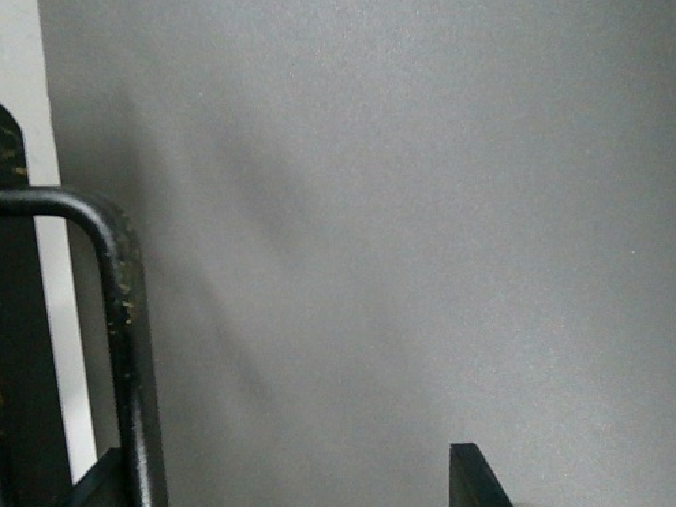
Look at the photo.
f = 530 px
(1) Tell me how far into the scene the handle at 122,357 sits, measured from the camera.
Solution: approx. 12.9 centimetres
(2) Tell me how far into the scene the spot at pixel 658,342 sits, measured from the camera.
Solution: approx. 28.5 centimetres
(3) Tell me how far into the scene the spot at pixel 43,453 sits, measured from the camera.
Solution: approx. 15.0 centimetres
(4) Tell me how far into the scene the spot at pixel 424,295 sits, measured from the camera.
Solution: approx. 28.2 centimetres
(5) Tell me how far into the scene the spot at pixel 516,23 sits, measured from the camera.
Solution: approx. 26.1 centimetres
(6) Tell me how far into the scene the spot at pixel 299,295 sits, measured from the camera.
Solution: approx. 28.2 centimetres
